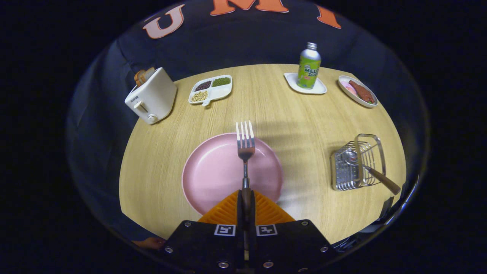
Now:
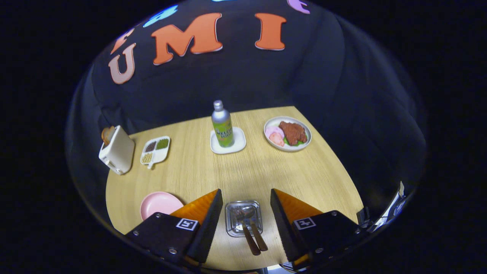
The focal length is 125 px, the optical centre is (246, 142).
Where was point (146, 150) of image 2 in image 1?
[196, 89]
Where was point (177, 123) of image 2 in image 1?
[233, 67]
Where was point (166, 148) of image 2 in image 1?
[228, 84]
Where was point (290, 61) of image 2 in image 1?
[350, 35]
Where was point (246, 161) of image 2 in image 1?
[331, 105]
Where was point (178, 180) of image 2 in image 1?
[252, 118]
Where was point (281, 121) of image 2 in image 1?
[350, 80]
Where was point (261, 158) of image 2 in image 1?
[344, 106]
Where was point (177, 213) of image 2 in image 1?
on the gripper
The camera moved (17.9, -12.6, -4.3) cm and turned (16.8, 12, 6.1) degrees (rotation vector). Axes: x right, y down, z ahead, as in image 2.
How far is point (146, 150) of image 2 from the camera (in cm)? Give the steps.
Match in image 1: (196, 89)
Lens distortion: too large to triangulate
Estimated depth ≈ 45.1 cm
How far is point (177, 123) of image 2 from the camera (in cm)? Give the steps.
Match in image 1: (233, 67)
Lens distortion: too large to triangulate
Estimated depth ≈ 62.6 cm
